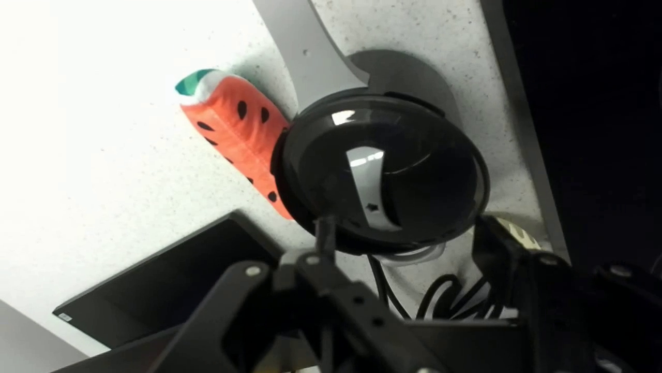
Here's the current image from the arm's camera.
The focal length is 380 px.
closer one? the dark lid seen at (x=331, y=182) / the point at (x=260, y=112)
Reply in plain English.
the dark lid seen at (x=331, y=182)

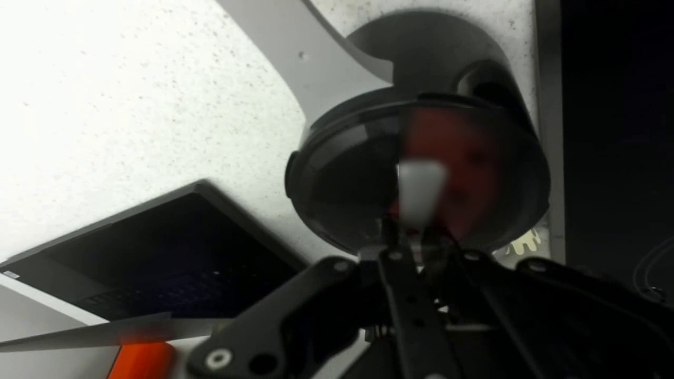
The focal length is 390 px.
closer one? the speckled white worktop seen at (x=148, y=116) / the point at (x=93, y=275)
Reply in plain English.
the speckled white worktop seen at (x=148, y=116)

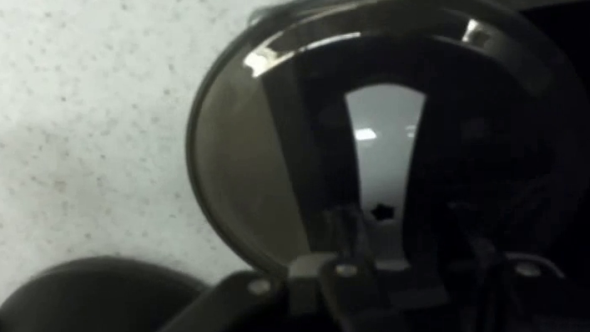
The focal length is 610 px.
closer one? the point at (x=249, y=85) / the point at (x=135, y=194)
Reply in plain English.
the point at (x=249, y=85)

